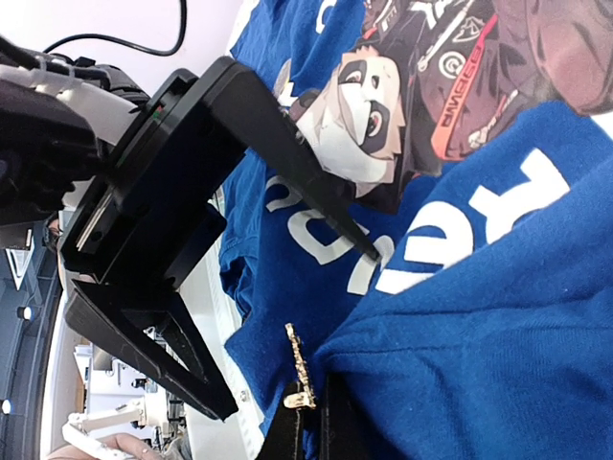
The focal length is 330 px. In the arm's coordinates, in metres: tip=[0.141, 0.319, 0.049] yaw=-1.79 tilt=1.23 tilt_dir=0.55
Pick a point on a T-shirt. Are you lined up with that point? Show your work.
T-shirt: at (469, 345)
Where the gripper would land if lowered vertically: (398, 379)
Gap right in the picture ≈ 0.045 m
Gap up in the picture ≈ 0.015 m
Picture right, in the arm's axes = (cos(yaw), sin(yaw)) = (cos(-1.79), sin(-1.79)) = (-0.217, -0.976)
Picture up, in the arm's axes = (-sin(yaw), cos(yaw)) = (0.976, -0.217)
Move = gap right * picture right + gap up * picture up = 0.045 * (-0.217, -0.976) + 0.015 * (0.976, -0.217) = (0.005, -0.047) m
New position = tip + move = (0.141, 0.319) + (0.005, -0.047) = (0.146, 0.272) m
Distance to move = sqrt(0.005^2 + (-0.047)^2) = 0.047 m
Lined up (within 0.02 m)? 0.047 >= 0.02, so no
